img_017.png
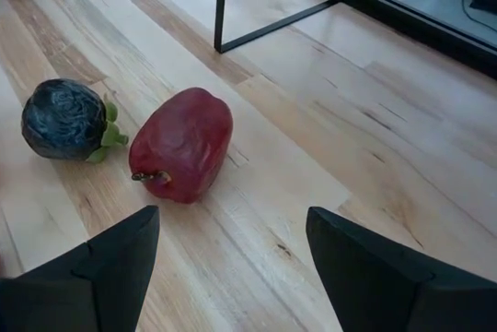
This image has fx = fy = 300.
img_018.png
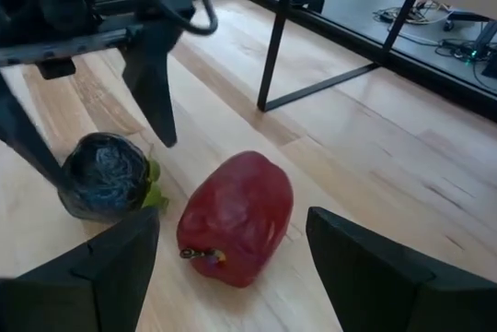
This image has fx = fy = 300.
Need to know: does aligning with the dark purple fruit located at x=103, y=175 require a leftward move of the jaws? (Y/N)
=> Y
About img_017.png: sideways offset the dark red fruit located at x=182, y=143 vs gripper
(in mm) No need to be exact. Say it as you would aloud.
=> left by twenty-six millimetres
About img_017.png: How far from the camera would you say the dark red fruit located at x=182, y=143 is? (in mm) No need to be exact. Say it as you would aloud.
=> one hundred eighty-six millimetres
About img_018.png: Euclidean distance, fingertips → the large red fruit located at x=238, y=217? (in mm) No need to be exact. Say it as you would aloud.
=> fifty millimetres
